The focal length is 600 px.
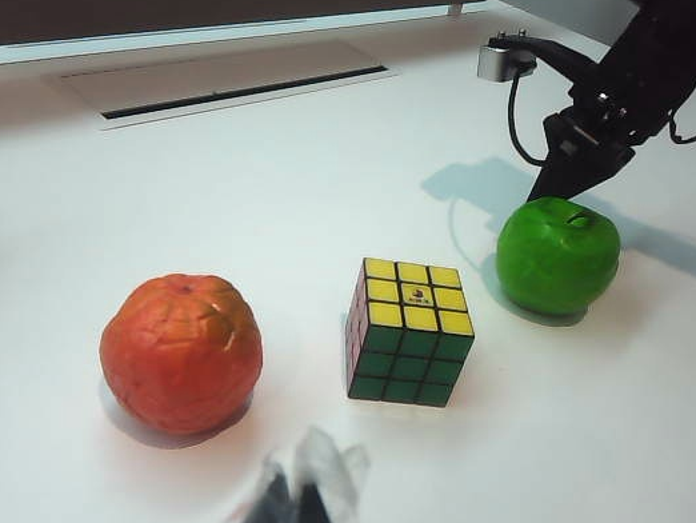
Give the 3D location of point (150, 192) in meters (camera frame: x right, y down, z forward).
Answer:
(-0.149, -0.052, 0.457)

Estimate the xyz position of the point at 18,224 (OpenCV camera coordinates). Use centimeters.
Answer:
(-21.7, -2.4, 40.1)

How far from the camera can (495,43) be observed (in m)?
0.425

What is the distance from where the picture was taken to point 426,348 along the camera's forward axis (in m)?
0.317

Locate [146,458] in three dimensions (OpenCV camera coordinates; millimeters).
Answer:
(-95, 93, 288)

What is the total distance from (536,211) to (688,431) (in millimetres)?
162

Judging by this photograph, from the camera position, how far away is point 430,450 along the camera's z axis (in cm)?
32.2

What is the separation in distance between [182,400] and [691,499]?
275 millimetres

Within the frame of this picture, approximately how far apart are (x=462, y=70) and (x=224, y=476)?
67.6cm

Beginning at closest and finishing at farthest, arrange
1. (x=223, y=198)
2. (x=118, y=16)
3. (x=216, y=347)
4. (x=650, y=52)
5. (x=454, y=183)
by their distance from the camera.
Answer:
(x=216, y=347), (x=650, y=52), (x=223, y=198), (x=454, y=183), (x=118, y=16)

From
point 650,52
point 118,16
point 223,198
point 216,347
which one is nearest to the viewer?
point 216,347

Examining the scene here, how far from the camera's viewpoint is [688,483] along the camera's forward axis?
1.106ft

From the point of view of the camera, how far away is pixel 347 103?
660mm

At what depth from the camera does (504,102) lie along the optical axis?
0.752 m

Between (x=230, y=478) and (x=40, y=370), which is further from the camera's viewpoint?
(x=40, y=370)

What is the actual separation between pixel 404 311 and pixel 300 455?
0.296 feet

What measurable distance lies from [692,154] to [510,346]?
493mm

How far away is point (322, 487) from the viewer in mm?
293

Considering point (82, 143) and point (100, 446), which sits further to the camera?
point (82, 143)

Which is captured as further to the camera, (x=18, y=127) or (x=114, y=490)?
(x=18, y=127)

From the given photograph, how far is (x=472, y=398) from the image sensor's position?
0.356 meters

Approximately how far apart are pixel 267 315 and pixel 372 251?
11.0 centimetres

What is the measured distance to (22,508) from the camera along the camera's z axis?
259 mm
